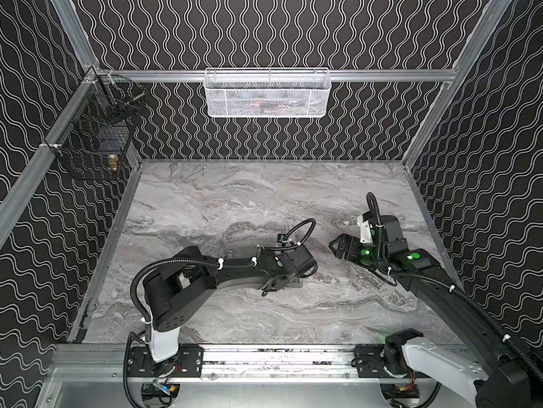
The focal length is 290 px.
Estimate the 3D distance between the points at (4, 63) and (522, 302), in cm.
132.0
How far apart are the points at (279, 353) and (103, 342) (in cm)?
48.9
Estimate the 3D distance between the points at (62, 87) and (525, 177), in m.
1.23
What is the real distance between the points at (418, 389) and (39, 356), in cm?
96.5
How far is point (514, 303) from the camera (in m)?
0.73
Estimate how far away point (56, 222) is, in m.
0.78
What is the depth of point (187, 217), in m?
1.05
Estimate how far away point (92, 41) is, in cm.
87.2
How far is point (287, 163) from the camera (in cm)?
121.7
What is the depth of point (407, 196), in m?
1.11
